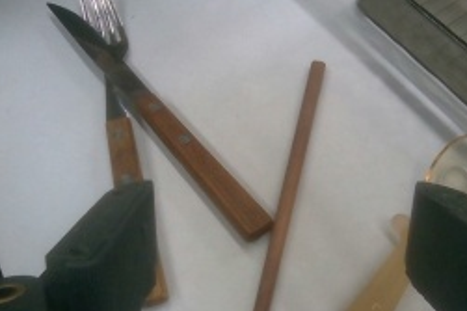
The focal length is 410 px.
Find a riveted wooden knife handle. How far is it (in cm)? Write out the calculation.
Position in the image: (246, 216)
Endpoints: (188, 172), (210, 152)
Apparent span = √((210 − 188)² + (172 − 152)²) = 30 px
Physical span ≈ 1.5 cm
Depth = focal length × physical span / apparent span = 410 × 1.5 / 30 = 20.5 cm
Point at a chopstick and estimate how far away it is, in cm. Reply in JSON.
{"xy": [281, 220], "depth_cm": 19.1}
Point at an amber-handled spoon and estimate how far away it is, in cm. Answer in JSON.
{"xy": [466, 166], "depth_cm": 19.7}
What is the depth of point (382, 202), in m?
0.195
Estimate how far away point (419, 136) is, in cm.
20.6
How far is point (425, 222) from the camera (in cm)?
9.1
